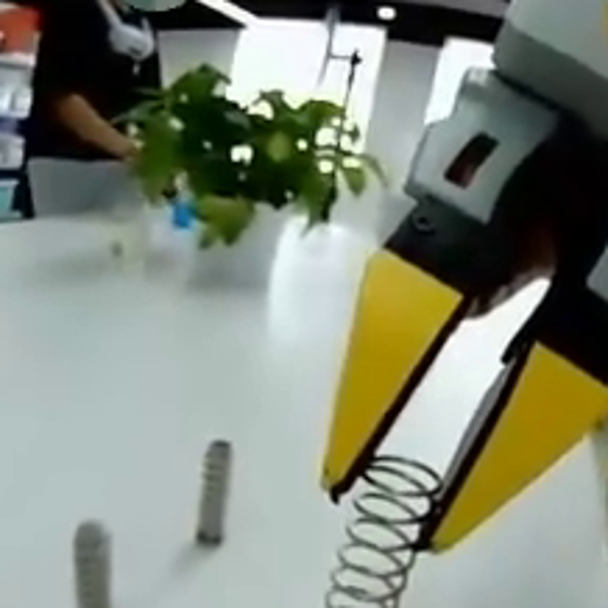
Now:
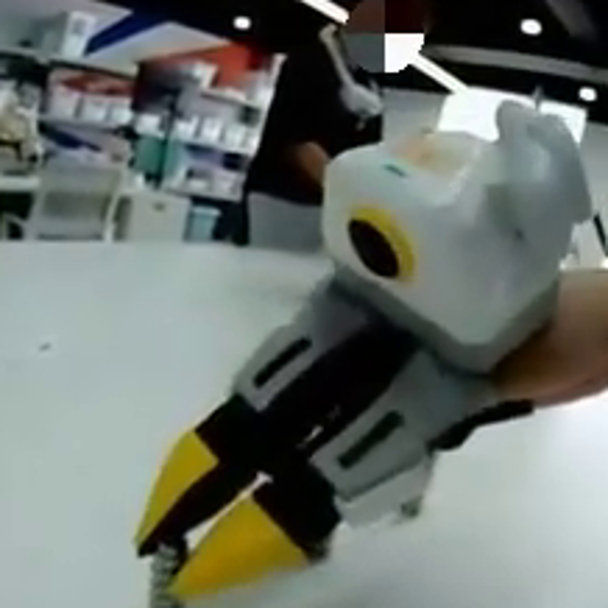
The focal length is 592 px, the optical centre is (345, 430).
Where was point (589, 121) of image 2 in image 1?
[389, 39]
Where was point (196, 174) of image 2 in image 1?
out of view
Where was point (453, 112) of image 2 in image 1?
[249, 45]
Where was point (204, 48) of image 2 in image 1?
out of view
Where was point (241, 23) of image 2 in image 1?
out of view
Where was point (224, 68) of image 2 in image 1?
[10, 33]
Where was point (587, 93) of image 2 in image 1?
[386, 12]
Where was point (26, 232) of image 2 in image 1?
out of view
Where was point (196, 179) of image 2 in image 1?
out of view
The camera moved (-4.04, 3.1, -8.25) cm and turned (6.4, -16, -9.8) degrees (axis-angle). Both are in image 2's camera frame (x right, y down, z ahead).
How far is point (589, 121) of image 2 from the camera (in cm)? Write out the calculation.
Same point in image 1: (389, 39)
Lens distortion: too large to triangulate
Depth by eye ≈ 429.5 cm
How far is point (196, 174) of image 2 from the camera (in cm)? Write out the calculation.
Same point in image 1: out of view, so can't triangulate
Depth by eye ≈ 459.5 cm
